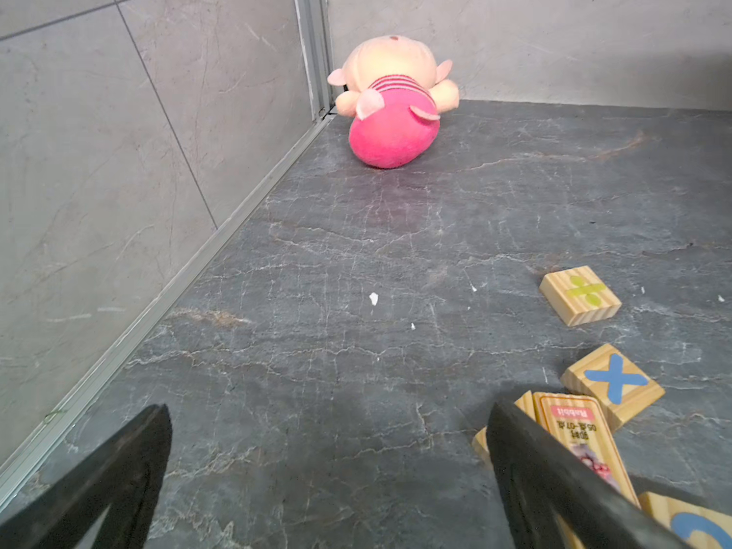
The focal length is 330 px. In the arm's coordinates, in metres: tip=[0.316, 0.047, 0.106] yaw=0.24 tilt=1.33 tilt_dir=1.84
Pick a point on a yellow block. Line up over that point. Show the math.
Yellow block: at (707, 529)
Spot straight below the gripper: (353, 516)
Offset right in the picture ≈ 0.138 m
Offset up in the picture ≈ -0.011 m
Picture right, in the arm's axes = (cos(yaw), sin(yaw)) = (cos(0.24), sin(0.24)) = (0.971, 0.238)
Picture up, in the arm's axes = (-sin(yaw), cos(yaw)) = (-0.238, 0.971)
Move = offset right · picture right + offset up · picture up = 0.138 · (0.971, 0.238) + (-0.011) · (-0.238, 0.971) = (0.137, 0.022) m
Goal = tip + move = (0.316, 0.047) + (0.137, 0.022) = (0.453, 0.069) m
Distance to move = √(0.137² + 0.022²) = 0.139 m
Lined up before the move (within 0.02 m)? 0.139 ≥ 0.02, so no
